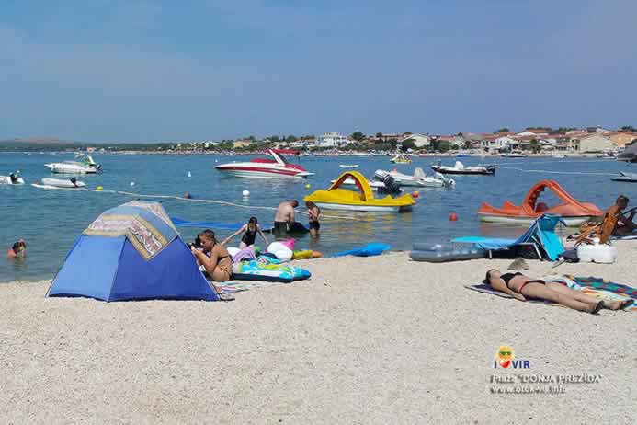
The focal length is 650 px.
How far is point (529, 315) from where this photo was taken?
27.3 ft

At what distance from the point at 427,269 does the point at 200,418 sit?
292 inches

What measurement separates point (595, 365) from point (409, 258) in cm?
708

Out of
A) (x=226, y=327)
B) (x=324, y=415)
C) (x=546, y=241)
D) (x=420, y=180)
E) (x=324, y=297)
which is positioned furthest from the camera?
(x=420, y=180)

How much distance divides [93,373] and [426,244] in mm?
8378

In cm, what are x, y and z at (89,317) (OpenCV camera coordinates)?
(-288, 132, 813)

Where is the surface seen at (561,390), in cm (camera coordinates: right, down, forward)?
(223, 163, 595)

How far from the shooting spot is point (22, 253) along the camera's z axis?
1458 centimetres

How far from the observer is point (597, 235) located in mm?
13375

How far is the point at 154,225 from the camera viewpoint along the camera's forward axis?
9523 millimetres

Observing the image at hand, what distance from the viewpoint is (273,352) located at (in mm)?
6941

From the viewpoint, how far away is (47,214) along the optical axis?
24672 millimetres

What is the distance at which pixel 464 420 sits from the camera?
532 centimetres

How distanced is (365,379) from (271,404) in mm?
1019

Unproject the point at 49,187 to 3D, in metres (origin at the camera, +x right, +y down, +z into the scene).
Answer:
(-16.44, -1.54, 39.50)

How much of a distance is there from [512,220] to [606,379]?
15.6m

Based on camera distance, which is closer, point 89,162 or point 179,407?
point 179,407

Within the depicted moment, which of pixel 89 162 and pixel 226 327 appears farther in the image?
pixel 89 162

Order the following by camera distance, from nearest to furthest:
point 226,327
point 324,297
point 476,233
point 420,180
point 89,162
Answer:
1. point 226,327
2. point 324,297
3. point 476,233
4. point 420,180
5. point 89,162

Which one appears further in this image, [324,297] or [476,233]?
[476,233]

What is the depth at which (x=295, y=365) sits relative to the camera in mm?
6559

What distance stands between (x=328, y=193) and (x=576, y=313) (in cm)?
1754

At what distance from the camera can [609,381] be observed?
242 inches
